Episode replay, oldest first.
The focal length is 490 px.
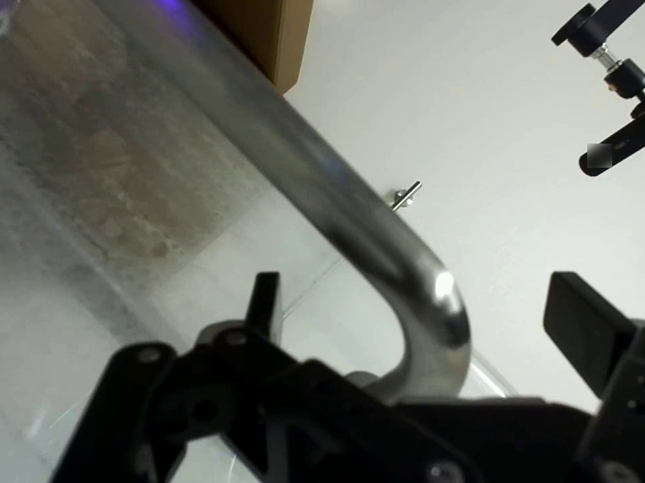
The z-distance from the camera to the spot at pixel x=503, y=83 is one hundred thirty-two centimetres.
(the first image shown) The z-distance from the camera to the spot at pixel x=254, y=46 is ninety-seven centimetres.
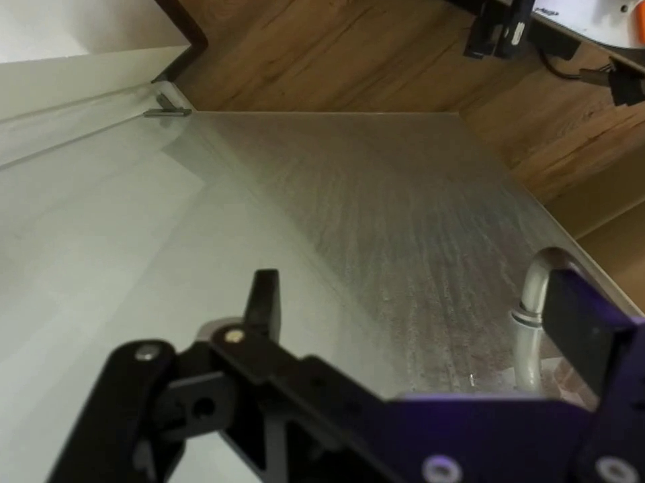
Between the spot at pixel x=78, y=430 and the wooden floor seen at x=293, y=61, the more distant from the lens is the wooden floor seen at x=293, y=61.
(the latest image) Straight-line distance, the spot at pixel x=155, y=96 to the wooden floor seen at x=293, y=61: thirty-five centimetres.
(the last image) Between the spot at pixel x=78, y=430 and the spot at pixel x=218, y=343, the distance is three centimetres.
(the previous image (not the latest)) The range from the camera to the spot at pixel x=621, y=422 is eight centimetres.
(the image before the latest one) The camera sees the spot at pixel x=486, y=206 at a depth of one hundred thirty-four centimetres.
